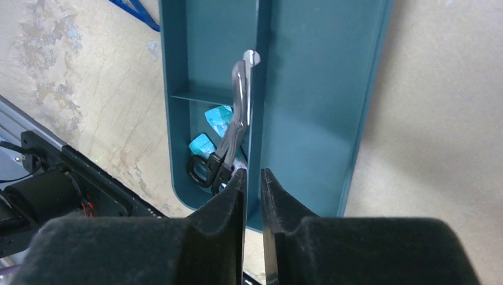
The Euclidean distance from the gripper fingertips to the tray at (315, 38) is 10.4 centimetres.
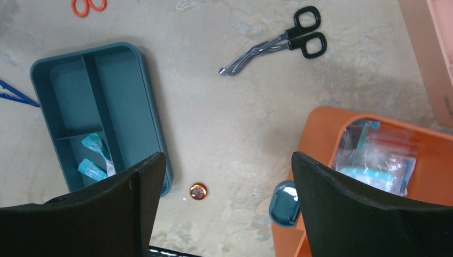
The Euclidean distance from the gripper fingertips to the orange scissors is 30.9 centimetres.
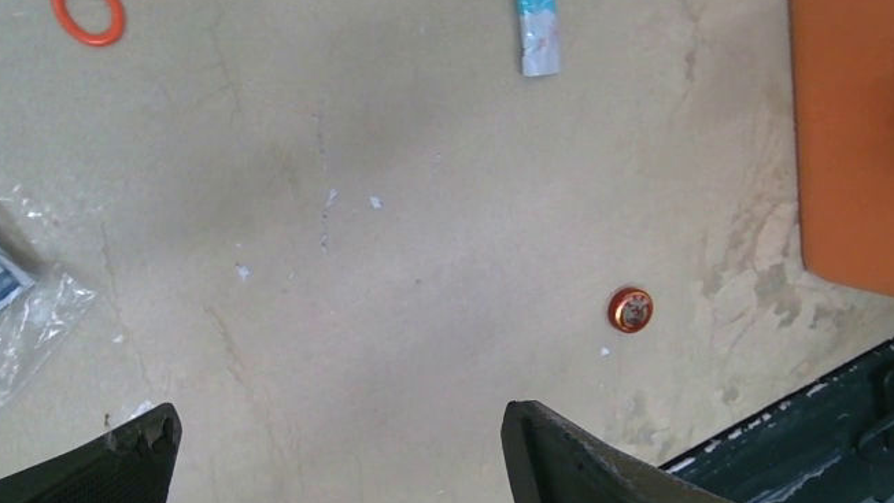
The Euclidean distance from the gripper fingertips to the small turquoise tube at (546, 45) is 22.3 centimetres.
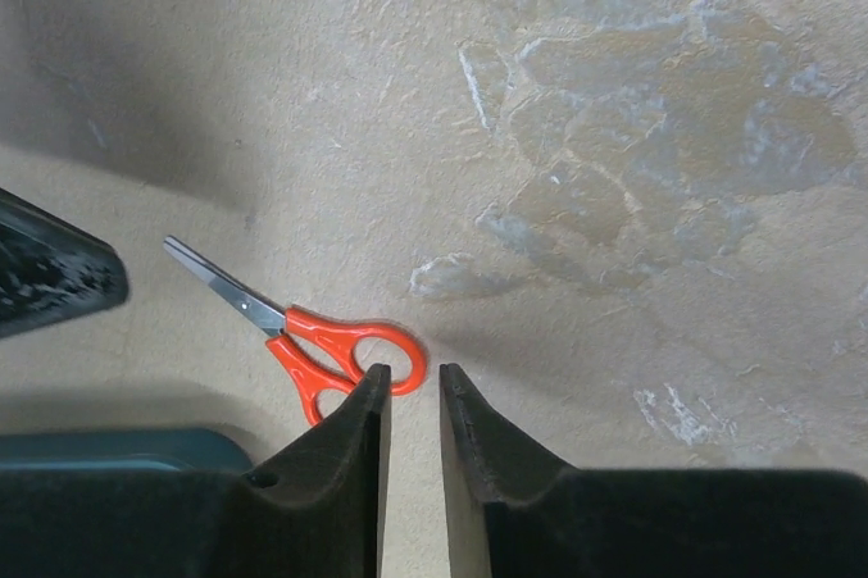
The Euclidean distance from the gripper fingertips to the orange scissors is 3.6 centimetres.
